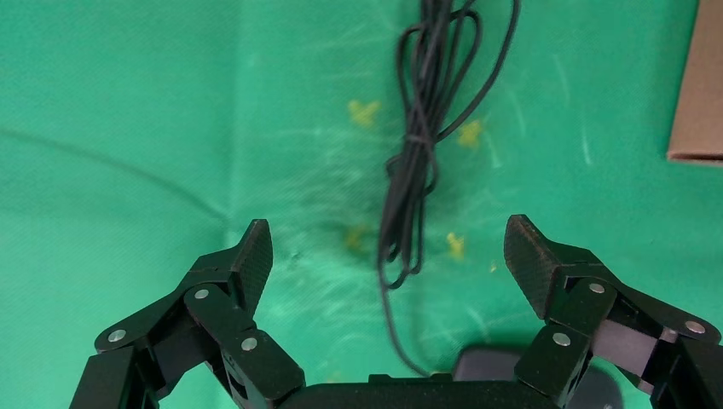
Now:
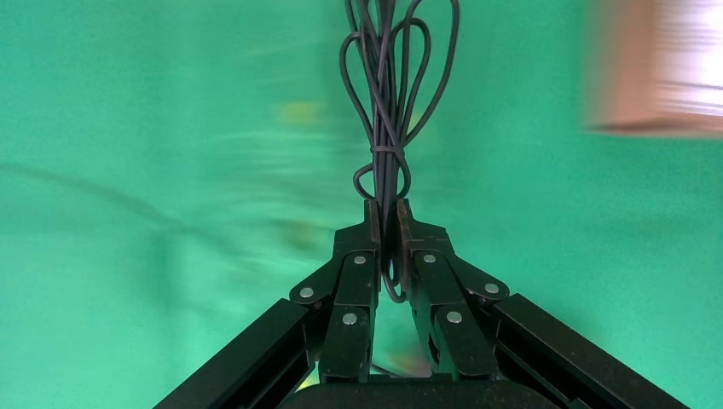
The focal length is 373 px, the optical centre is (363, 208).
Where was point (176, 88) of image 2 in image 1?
[240, 74]
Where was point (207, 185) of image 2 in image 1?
[262, 181]
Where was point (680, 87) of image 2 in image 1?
out of view
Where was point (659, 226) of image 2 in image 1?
out of view
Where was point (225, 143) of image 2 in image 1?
[285, 138]
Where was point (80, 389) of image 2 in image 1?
hidden
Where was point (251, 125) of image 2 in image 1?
[314, 121]
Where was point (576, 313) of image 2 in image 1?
hidden
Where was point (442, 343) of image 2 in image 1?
on the gripper
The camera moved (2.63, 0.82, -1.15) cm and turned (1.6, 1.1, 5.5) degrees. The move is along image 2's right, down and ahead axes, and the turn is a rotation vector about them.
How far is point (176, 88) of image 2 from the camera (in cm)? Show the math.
In image 1: (240, 74)
Lens distortion: small
Without the rotation = (240, 74) rotated by (-1.6, -1.1, -5.5) degrees = (221, 97)
Disparity in x = 221 - 176 = 45 px
Pixels from centre = 221 - 363 = -142 px
Depth = (focal length · move right - pixels from centre · move ahead) / disparity = (373 · 2.63 - (-142) · (-1.15)) / 45 = (980.99 - 163.3) / 45 = 817.69 / 45 = 18.2 cm
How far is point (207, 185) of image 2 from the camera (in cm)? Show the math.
In image 1: (262, 181)
Lens distortion: small
Without the rotation = (262, 181) rotated by (-1.6, -1.1, -5.5) degrees = (253, 202)
Disparity in x = 253 - 207 = 46 px
Pixels from centre = 253 - 363 = -110 px
Depth = (focal length · move right - pixels from centre · move ahead) / disparity = (373 · 2.63 - (-110) · (-1.15)) / 46 = (980.99 - 126.5) / 46 = 854.49 / 46 = 18.6 cm
